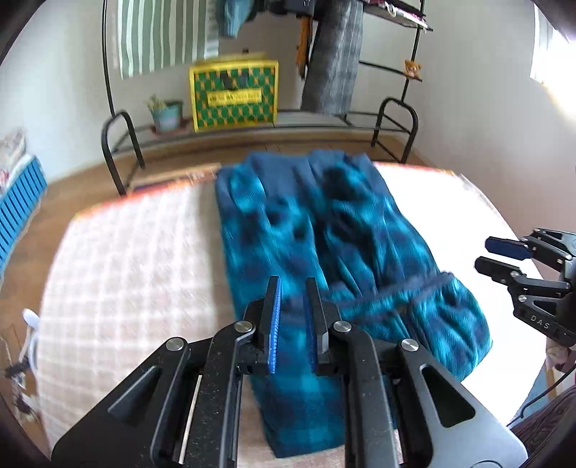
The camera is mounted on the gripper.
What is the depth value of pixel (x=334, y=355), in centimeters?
About 6.7 centimeters.
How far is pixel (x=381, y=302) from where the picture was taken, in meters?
About 0.210 meters.
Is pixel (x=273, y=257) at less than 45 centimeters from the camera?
Yes.
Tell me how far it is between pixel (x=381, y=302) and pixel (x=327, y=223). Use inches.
About 5.1 inches.
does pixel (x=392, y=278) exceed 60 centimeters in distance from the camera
No.
